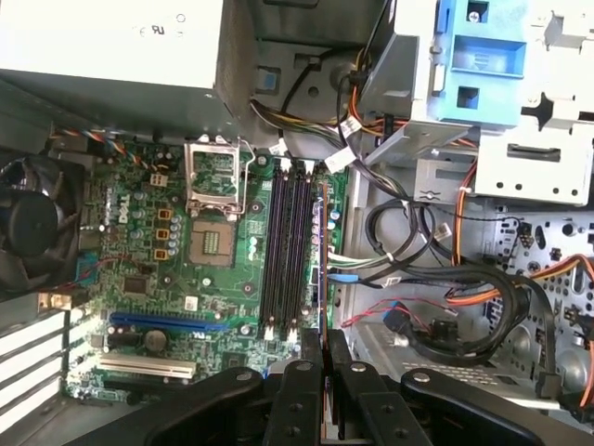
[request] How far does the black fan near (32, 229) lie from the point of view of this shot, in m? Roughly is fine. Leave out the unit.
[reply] 0.24
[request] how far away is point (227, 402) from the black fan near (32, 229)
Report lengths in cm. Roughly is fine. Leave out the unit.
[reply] 22
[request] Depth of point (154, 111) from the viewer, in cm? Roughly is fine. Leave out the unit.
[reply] 26
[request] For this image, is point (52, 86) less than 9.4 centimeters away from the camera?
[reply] Nope
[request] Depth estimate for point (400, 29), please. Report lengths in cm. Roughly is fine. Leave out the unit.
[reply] 19
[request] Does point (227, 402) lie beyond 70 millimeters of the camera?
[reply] Yep
